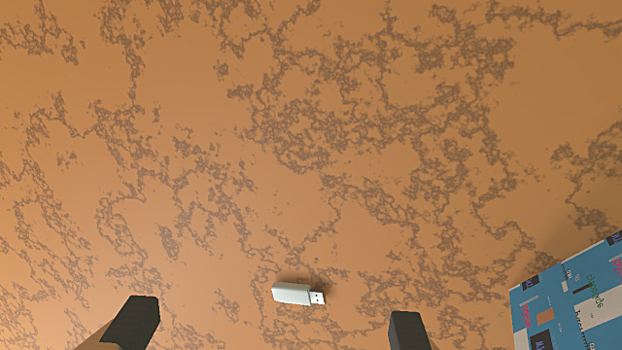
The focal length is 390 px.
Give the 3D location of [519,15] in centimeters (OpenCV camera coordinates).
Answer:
(10.6, -8.2, 20.1)

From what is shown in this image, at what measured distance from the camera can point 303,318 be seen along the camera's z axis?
35.1 cm

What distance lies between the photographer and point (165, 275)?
39.7cm

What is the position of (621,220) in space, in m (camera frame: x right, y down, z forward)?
(0.176, 0.026, 0.224)

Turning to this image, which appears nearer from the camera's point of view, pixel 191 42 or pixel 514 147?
pixel 514 147

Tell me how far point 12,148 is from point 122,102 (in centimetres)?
17.2

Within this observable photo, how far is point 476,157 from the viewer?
0.238 m

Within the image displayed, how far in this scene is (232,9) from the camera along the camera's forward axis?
0.255 m

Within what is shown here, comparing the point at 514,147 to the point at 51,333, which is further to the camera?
the point at 51,333

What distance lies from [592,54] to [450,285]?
0.551 ft

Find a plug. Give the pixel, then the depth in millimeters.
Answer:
[297,294], 328 millimeters

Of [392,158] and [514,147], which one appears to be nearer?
[514,147]

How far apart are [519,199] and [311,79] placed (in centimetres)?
14.9

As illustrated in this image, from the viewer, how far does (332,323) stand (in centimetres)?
34.0

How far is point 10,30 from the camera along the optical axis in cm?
33.3

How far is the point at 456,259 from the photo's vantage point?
272 millimetres

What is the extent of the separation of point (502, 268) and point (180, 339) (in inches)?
13.53

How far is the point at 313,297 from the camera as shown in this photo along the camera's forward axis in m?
0.327
